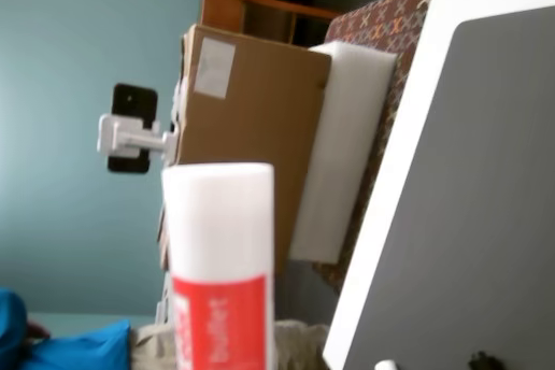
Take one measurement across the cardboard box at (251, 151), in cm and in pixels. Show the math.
Actual size ~ 21.2 cm
Opposite edges: (181, 136), (308, 164)
Size in pixels = sqrt((308 - 181)**2 + (164 - 136)**2) = 130 px
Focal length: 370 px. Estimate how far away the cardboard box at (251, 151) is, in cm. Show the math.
Distance from the camera = focal length * actual size / size in pixels = 370 * 21.2 / 130 = 60.3 cm
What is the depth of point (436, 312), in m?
0.31
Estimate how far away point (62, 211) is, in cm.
270.4
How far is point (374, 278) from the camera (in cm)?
40.0
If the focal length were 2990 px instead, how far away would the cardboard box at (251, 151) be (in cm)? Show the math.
Distance from the camera = focal length * actual size / size in pixels = 2990 * 21.2 / 130 = 487.6 cm
